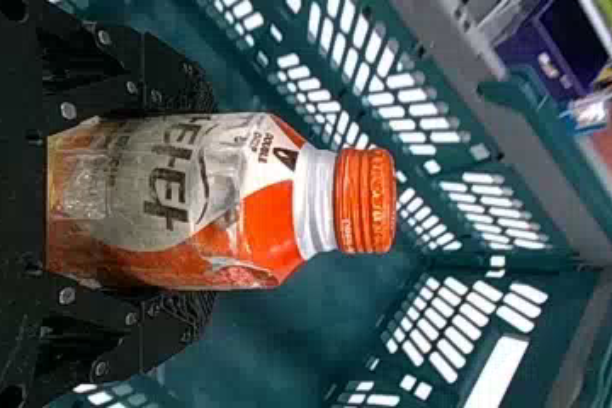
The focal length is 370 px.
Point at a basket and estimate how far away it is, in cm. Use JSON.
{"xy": [483, 318], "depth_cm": 32.1}
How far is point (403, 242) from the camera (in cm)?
44.9
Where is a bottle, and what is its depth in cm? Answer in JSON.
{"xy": [198, 201], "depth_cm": 12.4}
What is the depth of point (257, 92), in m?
0.381
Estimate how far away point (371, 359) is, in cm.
39.2
